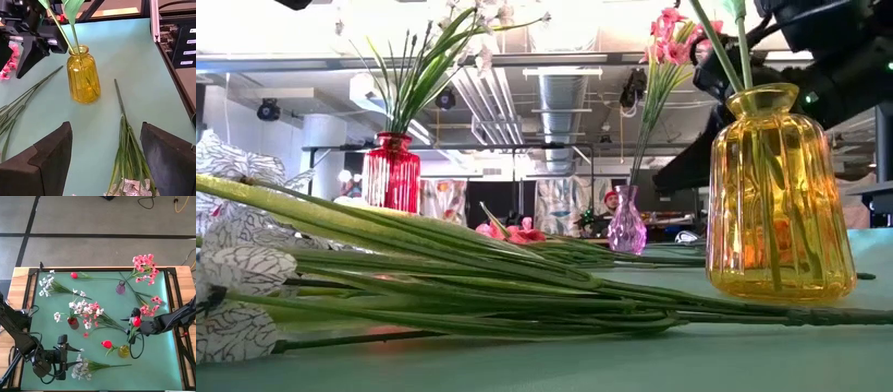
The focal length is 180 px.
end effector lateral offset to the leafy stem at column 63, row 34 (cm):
left: 6
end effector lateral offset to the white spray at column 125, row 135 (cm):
right: 5
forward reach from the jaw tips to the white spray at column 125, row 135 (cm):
15
